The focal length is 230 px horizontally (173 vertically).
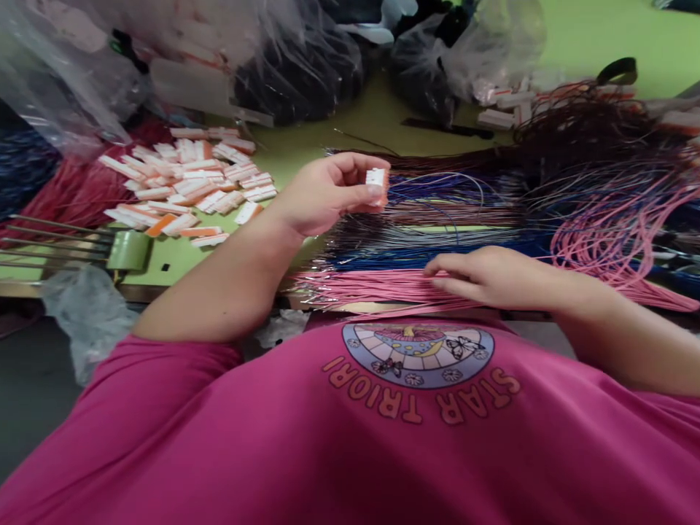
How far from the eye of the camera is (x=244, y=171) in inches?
13.43

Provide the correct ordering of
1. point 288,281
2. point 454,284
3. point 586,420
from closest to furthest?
point 586,420 → point 454,284 → point 288,281

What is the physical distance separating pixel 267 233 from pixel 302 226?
33mm

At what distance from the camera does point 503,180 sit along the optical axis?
302 mm

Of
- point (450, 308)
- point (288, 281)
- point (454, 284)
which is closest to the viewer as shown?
point (454, 284)

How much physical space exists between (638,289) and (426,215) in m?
0.308

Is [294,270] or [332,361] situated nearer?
[332,361]

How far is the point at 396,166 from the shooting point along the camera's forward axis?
34.2 centimetres

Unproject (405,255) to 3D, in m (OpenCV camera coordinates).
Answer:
(0.078, -0.013, 0.310)

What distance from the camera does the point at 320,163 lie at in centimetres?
21.6

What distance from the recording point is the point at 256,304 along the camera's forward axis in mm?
262

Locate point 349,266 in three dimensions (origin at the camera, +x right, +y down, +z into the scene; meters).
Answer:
(0.001, 0.008, 0.297)

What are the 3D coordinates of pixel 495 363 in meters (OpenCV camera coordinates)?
(0.111, 0.102, 0.161)

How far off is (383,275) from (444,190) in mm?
192

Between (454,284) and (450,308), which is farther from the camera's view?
(450,308)

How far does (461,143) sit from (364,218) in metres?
0.236

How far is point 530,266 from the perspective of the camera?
17.1 centimetres

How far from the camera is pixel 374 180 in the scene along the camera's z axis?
0.224 metres

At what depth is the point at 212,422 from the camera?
0.538 ft

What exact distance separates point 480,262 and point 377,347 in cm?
13.1

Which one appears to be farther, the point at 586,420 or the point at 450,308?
the point at 450,308

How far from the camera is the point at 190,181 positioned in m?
0.330

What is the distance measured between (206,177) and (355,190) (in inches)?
9.51
